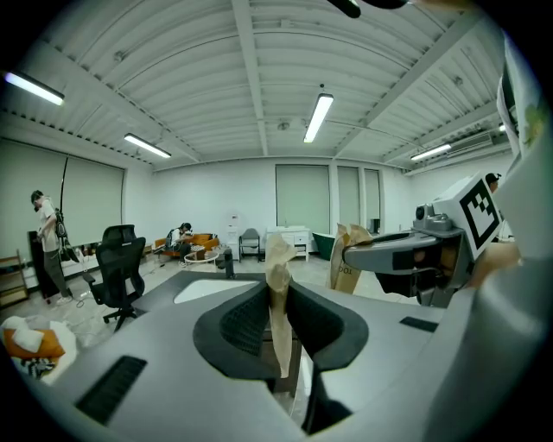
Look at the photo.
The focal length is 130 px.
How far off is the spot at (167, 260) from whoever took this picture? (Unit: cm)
310.1 centimetres
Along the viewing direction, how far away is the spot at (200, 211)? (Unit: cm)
368.3 centimetres
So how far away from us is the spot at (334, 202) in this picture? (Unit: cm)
377.3 centimetres
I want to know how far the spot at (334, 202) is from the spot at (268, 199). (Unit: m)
2.009 metres
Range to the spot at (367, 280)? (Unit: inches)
80.2 inches
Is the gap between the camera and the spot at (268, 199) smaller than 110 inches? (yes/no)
no
